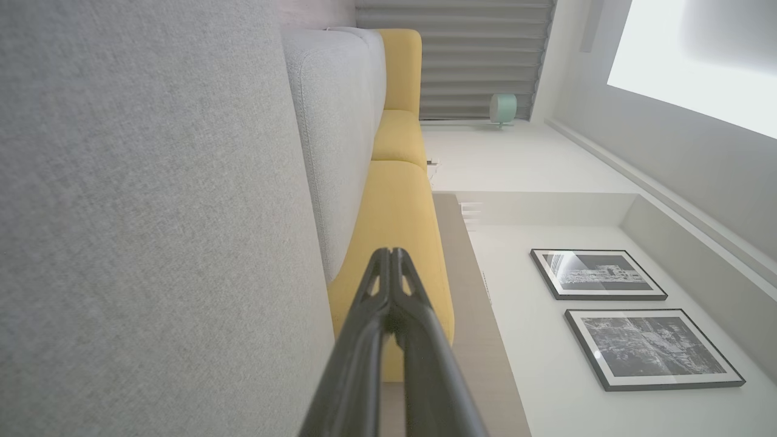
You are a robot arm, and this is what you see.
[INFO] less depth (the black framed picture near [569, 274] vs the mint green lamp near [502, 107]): black framed picture
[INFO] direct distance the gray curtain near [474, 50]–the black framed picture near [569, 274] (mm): 2762
